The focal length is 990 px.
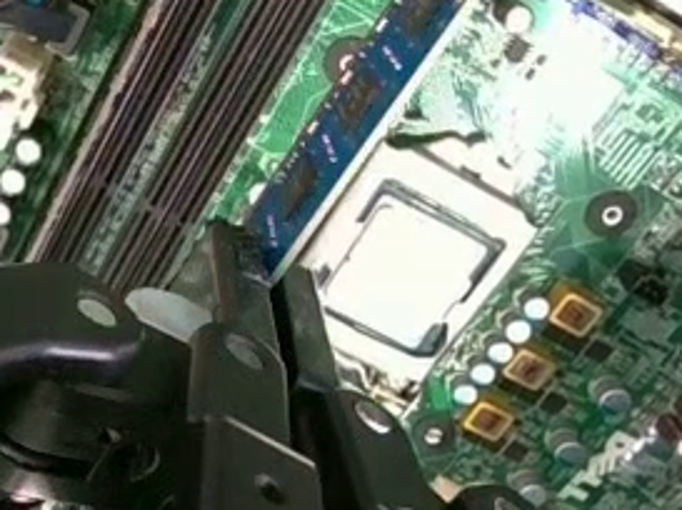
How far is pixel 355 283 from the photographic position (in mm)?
252

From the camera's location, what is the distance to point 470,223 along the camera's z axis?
0.820 ft

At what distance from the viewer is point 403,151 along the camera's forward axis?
0.241 m

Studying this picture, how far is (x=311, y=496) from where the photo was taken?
9.8cm

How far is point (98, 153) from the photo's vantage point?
232mm

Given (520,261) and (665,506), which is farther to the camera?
(665,506)

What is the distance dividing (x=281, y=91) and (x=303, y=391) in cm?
11.8

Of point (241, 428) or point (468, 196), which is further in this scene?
point (468, 196)

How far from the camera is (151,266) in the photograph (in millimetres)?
247

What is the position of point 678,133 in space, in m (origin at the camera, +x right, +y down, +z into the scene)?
(0.077, -0.027, 0.251)

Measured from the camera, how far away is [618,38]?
0.788ft

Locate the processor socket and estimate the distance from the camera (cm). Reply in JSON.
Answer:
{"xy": [415, 261], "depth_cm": 25.2}

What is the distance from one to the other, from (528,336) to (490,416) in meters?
0.024

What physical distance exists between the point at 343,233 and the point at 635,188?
7.1 cm

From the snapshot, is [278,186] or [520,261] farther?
[520,261]

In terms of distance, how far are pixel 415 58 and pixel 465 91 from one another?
8.0cm

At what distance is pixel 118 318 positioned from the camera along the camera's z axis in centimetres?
11.6

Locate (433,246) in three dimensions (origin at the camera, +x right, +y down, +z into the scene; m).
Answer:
(0.022, -0.002, 0.251)
